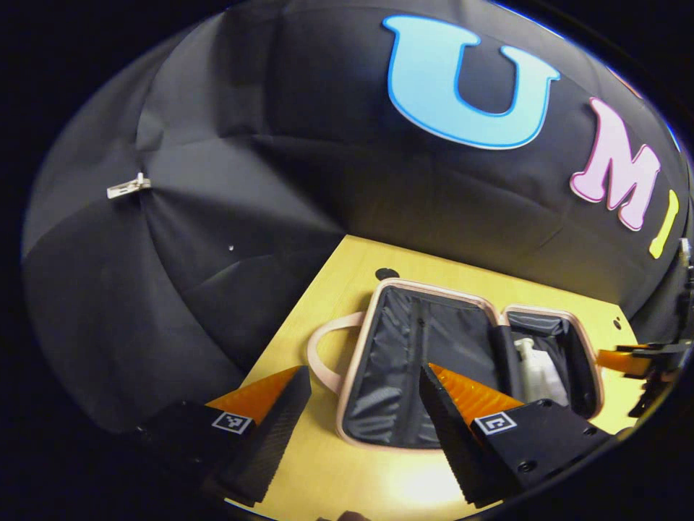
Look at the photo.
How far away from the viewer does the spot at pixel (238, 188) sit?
I'd estimate 44.9 cm.
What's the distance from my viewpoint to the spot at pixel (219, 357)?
I'd estimate 39.8 cm.
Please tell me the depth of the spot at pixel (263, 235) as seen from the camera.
Maybe 53.6 cm.
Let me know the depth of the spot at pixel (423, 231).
The camera is 51.4 cm from the spot at pixel (423, 231).
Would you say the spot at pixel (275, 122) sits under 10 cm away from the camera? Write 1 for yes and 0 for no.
0
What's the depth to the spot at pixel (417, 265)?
Depth: 54.5 cm.
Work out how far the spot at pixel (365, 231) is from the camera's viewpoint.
Roughly 57.7 cm from the viewpoint.
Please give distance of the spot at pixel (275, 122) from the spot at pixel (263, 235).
That's roughly 29.8 cm.
